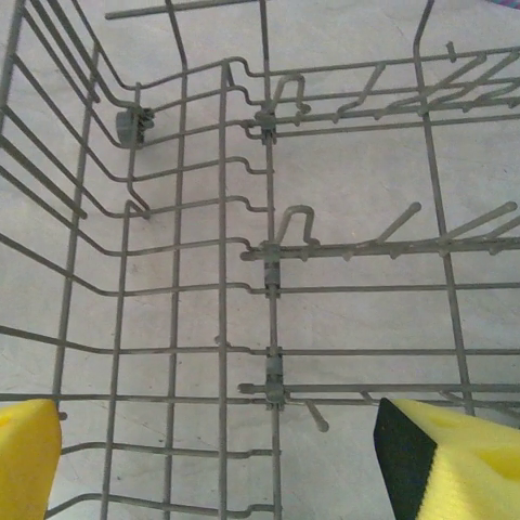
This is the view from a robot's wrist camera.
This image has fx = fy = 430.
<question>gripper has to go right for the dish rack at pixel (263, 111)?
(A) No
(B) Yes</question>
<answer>B</answer>
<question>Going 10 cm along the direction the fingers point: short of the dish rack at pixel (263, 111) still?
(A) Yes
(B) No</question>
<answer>A</answer>
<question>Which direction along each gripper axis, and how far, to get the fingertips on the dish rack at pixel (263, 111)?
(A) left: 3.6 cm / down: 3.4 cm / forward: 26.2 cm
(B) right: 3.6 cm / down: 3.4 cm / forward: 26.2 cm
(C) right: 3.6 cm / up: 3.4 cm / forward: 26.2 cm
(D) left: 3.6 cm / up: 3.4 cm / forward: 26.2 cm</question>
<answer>C</answer>
